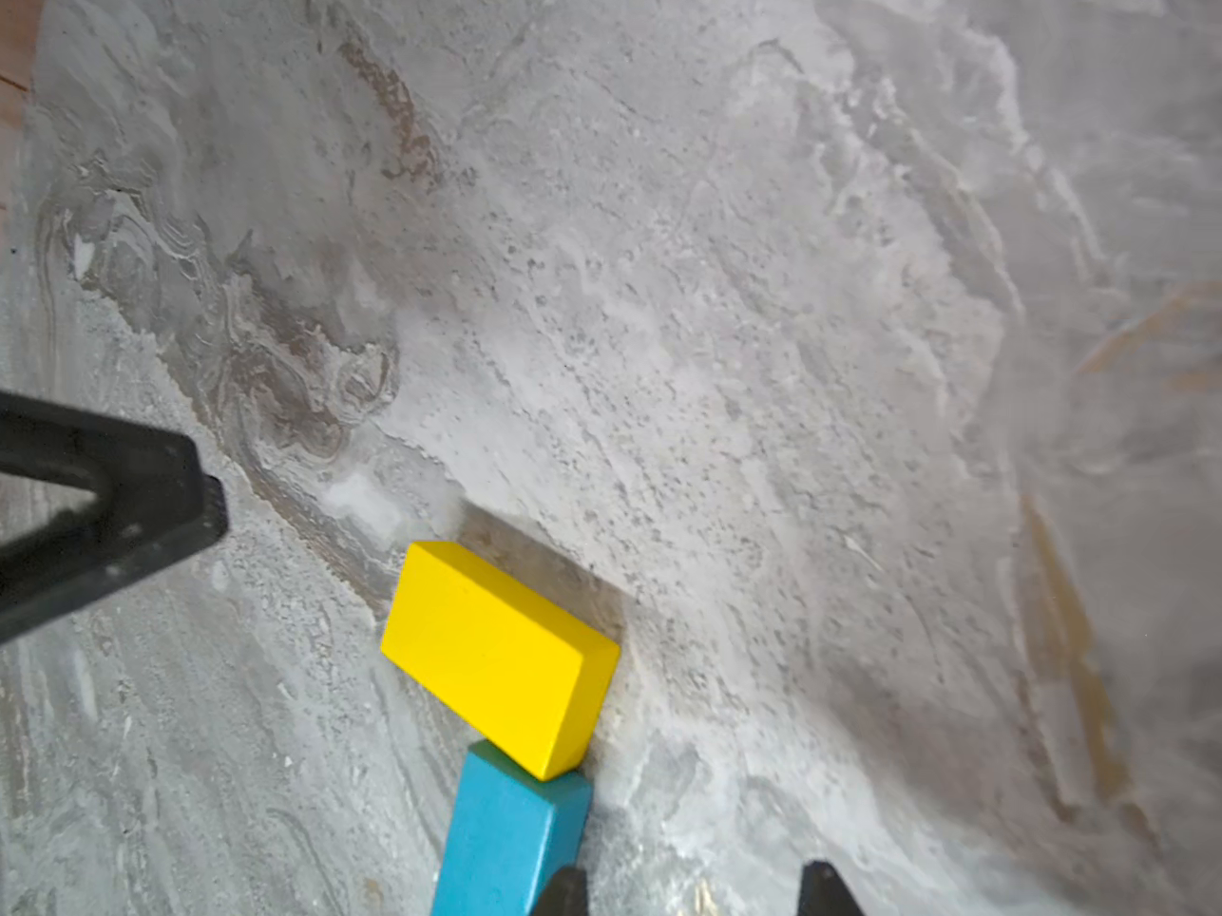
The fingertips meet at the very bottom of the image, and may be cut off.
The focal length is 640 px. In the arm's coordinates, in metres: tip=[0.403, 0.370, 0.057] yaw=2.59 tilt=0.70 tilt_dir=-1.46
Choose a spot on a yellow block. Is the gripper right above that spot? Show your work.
Yellow block: at (479, 636)
Spot straight below the gripper: (791, 819)
Gap right in the image ≈ -0.071 m
Gap up in the image ≈ 0.034 m
Image right, in the arm's axes = (cos(yaw), sin(yaw)) = (cos(2.59), sin(2.59)) = (-0.852, 0.524)
Image up, in the arm's axes = (-sin(yaw), cos(yaw)) = (-0.524, -0.852)
Move = gap right × image right + gap up × image up = -0.071 × (-0.852, 0.524) + 0.034 × (-0.524, -0.852) = (0.043, -0.066) m
New position = tip + move = (0.403, 0.370) + (0.043, -0.066) = (0.446, 0.304) m
Length of the move = √(0.043² + (-0.066)²) = 0.079 m
Lined up (within 0.02 m)? 0.079 ≥ 0.02, so no
